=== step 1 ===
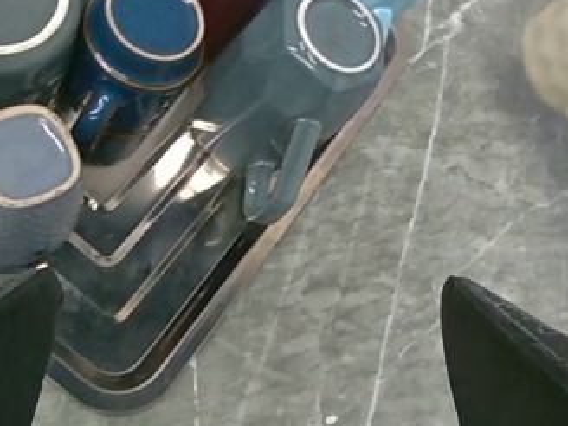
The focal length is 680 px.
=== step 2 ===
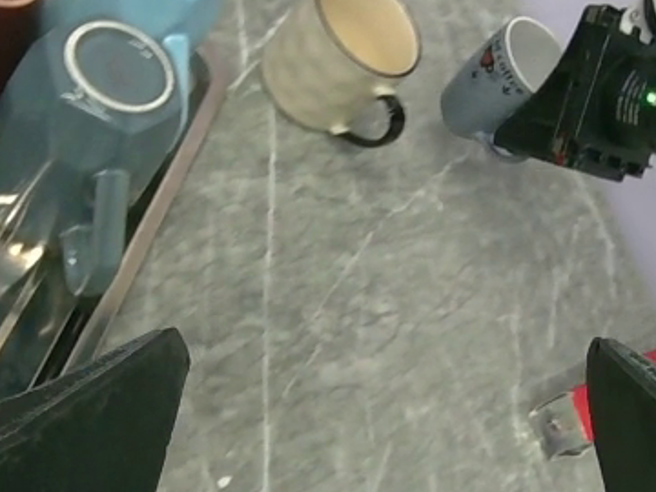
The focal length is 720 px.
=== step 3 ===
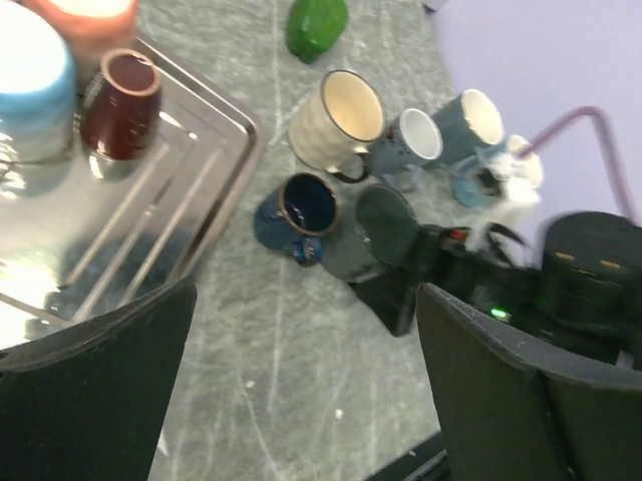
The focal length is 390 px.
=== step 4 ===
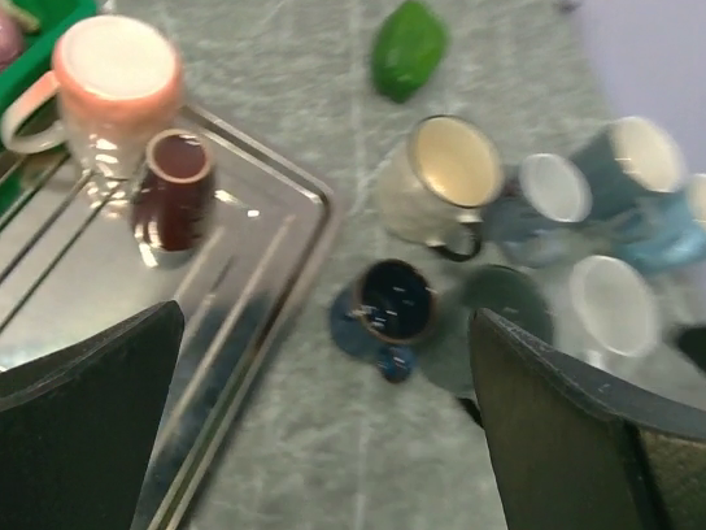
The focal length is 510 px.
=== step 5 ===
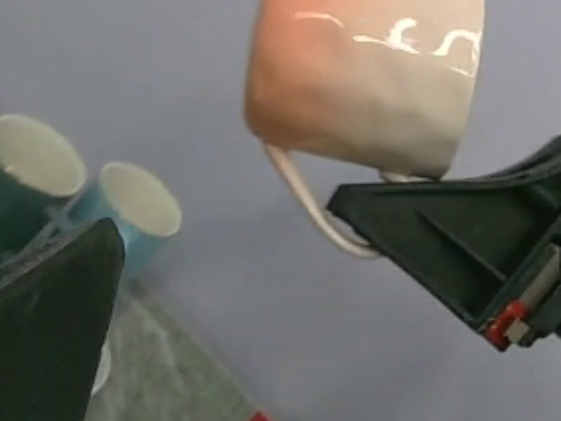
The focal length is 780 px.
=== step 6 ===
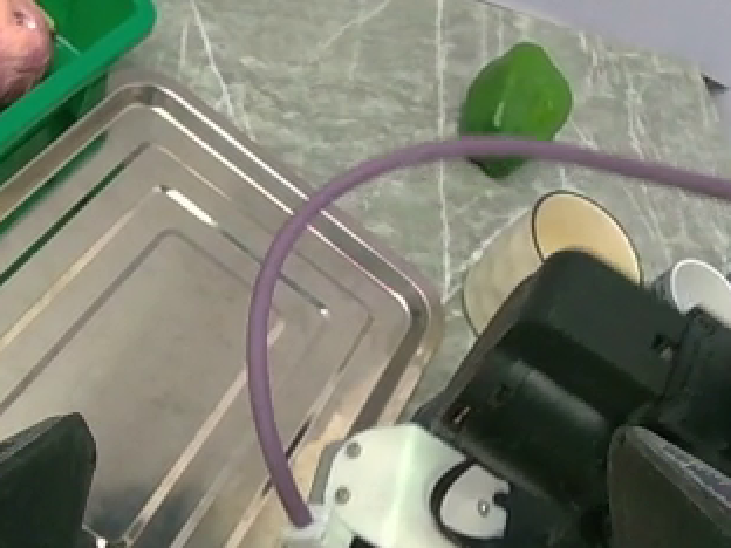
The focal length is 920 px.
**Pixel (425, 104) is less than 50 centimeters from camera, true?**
No

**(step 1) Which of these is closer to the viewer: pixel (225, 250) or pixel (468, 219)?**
Pixel (225, 250)

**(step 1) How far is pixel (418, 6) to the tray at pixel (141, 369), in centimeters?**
35.1 centimeters

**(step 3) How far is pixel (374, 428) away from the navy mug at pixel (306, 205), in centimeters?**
25.7 centimeters

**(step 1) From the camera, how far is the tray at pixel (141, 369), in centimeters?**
35.9 centimeters

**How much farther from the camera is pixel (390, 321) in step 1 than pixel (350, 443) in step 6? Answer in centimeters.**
9.7 centimeters

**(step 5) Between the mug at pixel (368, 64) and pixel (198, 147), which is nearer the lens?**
The mug at pixel (368, 64)

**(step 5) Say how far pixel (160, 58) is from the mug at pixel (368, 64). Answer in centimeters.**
53.3 centimeters

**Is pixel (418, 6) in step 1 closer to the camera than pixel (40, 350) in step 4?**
No

